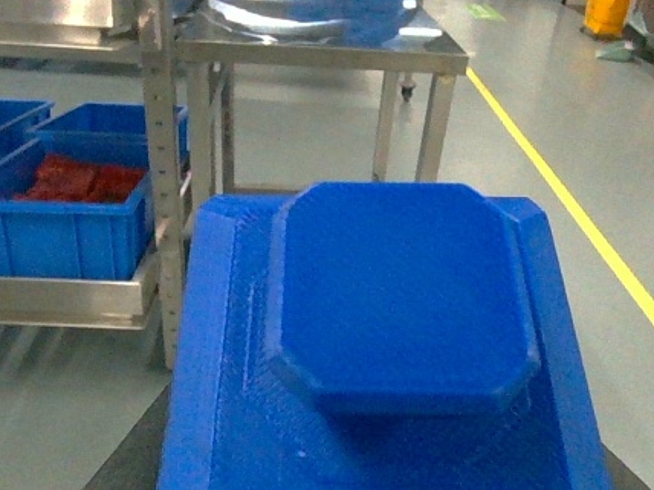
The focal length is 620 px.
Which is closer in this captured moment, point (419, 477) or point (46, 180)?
point (419, 477)

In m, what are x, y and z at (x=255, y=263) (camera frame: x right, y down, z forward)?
(-0.008, 0.002, 0.072)

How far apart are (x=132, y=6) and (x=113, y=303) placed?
55.0cm

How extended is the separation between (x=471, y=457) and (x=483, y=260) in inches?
0.81

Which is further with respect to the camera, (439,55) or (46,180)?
(46,180)

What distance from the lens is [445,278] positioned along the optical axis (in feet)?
0.210

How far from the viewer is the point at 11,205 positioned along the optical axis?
111.0 centimetres

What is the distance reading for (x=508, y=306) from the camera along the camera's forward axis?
6.2 centimetres

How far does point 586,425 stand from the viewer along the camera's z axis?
0.227 ft

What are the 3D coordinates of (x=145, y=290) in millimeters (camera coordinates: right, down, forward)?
(-360, 91, 1217)

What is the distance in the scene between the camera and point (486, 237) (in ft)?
0.222

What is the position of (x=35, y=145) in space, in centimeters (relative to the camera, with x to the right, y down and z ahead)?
(-72.0, -24.6, 149.6)

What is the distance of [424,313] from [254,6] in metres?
1.514

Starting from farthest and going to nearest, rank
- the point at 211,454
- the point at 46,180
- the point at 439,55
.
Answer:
the point at 46,180, the point at 439,55, the point at 211,454

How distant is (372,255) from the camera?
0.065m

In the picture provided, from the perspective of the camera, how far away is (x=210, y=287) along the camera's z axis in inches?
2.78

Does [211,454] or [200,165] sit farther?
[200,165]

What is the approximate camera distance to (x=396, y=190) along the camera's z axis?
7.0cm

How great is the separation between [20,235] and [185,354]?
121.7cm

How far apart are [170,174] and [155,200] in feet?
0.218

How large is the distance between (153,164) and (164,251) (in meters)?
0.202

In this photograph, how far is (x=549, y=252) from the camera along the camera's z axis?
2.94 inches

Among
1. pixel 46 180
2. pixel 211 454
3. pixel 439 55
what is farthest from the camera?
pixel 46 180
